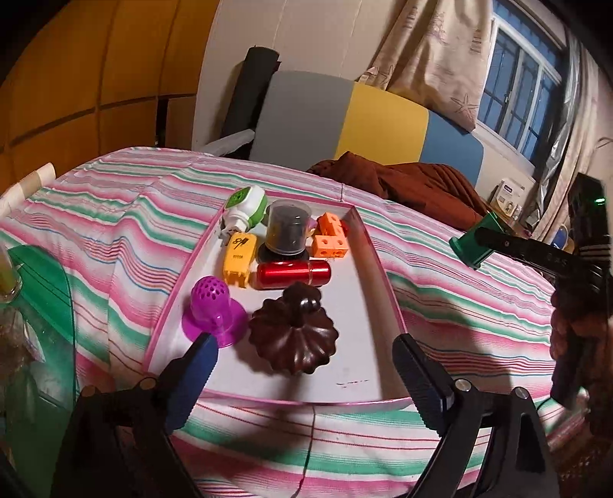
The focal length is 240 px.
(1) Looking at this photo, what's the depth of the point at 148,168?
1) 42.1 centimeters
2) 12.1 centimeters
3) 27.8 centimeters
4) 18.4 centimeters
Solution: 1)
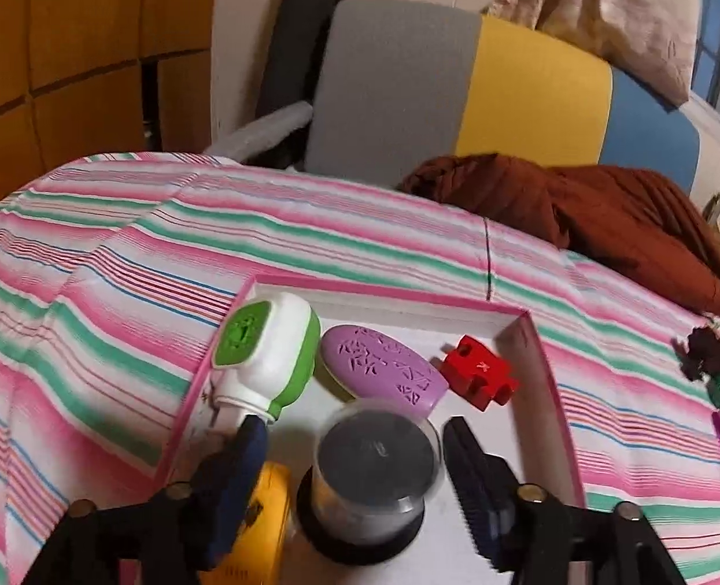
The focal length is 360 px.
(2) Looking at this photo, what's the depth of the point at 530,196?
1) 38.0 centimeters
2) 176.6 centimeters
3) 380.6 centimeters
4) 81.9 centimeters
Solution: 1)
